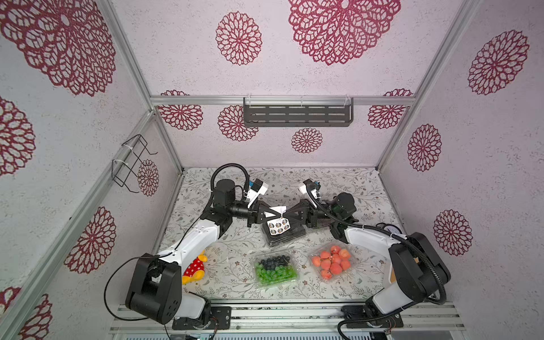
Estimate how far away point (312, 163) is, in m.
1.27
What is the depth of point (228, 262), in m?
0.89
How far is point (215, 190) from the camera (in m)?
0.62
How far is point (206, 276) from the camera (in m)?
0.85
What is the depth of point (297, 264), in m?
0.88
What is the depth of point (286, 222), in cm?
72.3
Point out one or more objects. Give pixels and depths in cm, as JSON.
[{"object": "green grape blueberry clamshell box", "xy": [273, 269], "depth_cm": 82.4}]
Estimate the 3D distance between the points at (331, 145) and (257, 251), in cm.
69.4
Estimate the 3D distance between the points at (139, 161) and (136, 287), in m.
0.56
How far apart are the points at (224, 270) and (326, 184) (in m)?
0.68
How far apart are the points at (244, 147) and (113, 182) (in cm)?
63.6
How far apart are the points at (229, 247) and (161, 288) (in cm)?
51.5
